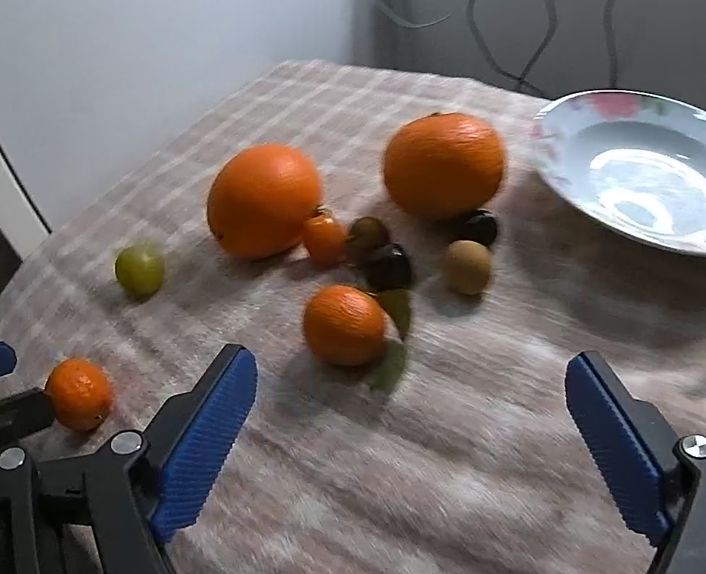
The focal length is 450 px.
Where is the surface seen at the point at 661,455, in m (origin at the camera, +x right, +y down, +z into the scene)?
(0.056, 0.034, 0.064)

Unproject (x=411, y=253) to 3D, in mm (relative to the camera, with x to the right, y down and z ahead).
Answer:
(33, -19, 255)

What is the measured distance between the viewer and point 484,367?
0.642 ft

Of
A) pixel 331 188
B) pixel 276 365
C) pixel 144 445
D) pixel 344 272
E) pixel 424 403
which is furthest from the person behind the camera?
pixel 331 188

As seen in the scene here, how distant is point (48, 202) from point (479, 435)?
0.42 meters

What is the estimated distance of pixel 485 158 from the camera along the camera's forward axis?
0.22m

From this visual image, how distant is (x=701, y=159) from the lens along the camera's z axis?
238 millimetres

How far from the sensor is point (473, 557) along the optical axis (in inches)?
5.56

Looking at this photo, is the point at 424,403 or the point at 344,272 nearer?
the point at 424,403

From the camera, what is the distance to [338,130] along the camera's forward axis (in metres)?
0.36

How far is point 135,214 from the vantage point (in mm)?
335

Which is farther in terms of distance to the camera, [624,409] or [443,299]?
[443,299]

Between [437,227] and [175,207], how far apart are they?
205 millimetres

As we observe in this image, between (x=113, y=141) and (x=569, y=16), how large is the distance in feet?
1.94

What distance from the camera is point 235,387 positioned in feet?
0.35

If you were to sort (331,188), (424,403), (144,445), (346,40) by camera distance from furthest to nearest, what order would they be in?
(346,40) → (331,188) → (424,403) → (144,445)

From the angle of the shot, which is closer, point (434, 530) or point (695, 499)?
point (695, 499)

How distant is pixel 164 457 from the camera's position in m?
0.07

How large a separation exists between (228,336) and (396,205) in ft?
0.40

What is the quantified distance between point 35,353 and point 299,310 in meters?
0.20

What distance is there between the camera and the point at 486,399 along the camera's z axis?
185 mm

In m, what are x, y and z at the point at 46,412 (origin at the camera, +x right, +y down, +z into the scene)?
(-0.140, 0.061, 0.162)

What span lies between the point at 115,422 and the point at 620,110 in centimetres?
39.4
